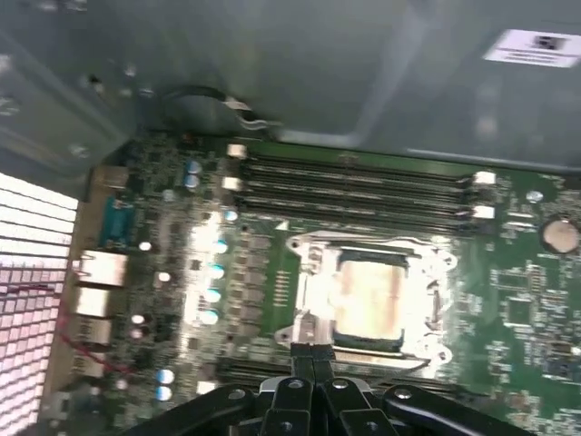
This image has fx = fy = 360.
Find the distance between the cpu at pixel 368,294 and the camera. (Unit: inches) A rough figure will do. 8
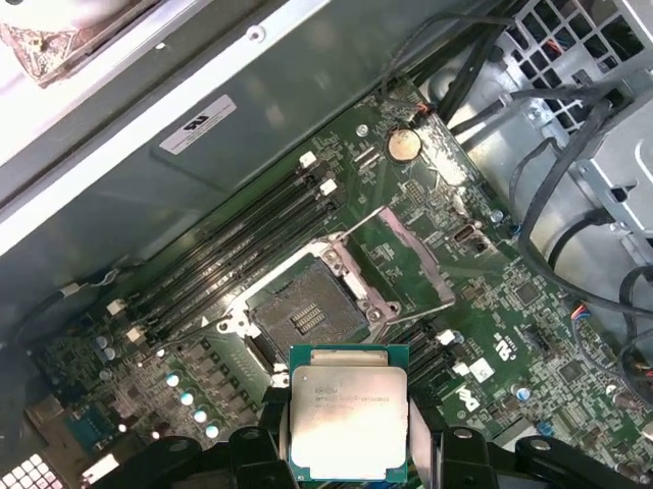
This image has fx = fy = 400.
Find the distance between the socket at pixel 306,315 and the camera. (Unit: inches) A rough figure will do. 10
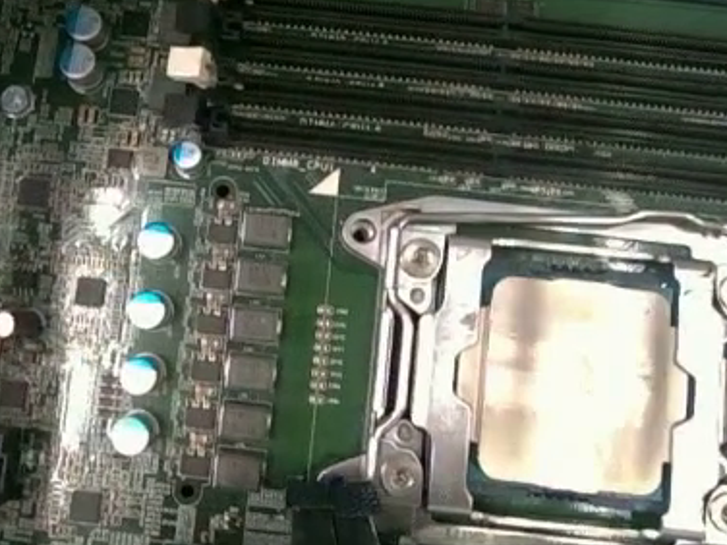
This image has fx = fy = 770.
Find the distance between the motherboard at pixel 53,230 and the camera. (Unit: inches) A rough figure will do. 7
